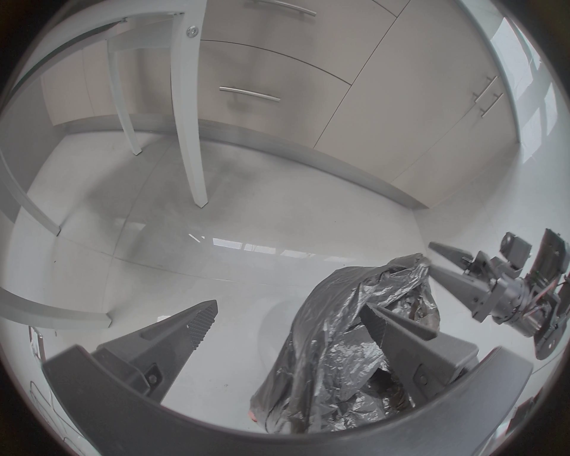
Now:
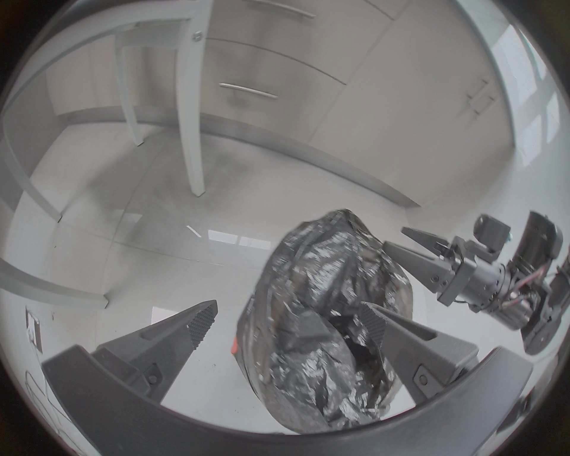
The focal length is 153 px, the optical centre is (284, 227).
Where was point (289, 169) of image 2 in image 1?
[295, 175]
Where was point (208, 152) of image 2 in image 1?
[210, 160]
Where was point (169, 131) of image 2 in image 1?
[168, 139]
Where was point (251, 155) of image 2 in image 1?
[255, 161]
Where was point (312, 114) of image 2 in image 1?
[318, 116]
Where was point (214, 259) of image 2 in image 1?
[221, 274]
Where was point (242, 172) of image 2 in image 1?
[246, 179]
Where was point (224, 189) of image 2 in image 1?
[228, 199]
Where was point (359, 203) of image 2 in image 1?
[368, 207]
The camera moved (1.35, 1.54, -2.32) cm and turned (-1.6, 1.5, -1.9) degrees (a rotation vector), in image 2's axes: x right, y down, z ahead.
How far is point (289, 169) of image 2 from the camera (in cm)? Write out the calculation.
In image 1: (295, 175)
Lens distortion: small
Corrected for the turn = (295, 175) rotated by (1.6, -1.5, 1.9) degrees = (293, 171)
Disparity in x = 293 - 289 = 4 px, too small to triangulate
Estimated depth: about 56.1 cm
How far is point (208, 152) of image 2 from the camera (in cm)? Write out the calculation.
In image 1: (210, 160)
Lens distortion: too large to triangulate
Estimated depth: about 45.7 cm
